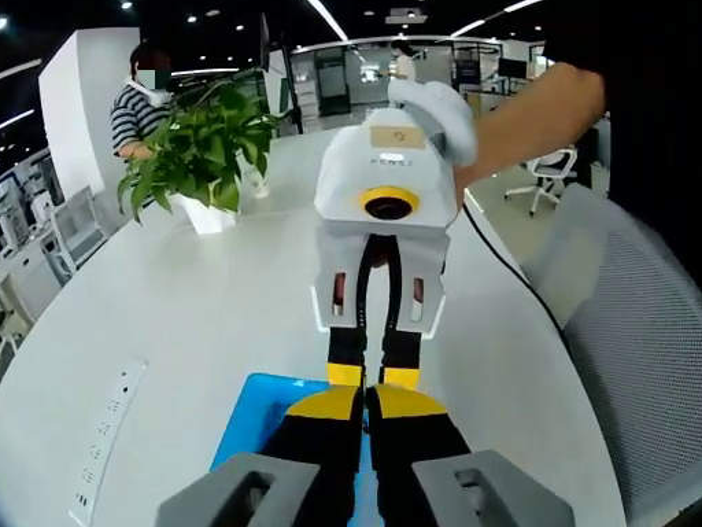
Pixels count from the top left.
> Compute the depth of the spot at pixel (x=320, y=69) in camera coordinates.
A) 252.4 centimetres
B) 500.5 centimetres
B
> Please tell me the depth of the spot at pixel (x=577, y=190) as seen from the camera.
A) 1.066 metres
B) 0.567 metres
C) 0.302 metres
C
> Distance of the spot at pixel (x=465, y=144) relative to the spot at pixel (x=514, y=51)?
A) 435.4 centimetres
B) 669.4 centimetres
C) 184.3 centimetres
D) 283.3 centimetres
B
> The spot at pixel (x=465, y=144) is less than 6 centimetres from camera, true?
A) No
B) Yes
A
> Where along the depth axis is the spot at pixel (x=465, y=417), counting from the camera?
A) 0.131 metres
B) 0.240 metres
B
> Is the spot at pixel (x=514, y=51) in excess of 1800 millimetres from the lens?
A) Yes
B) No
A
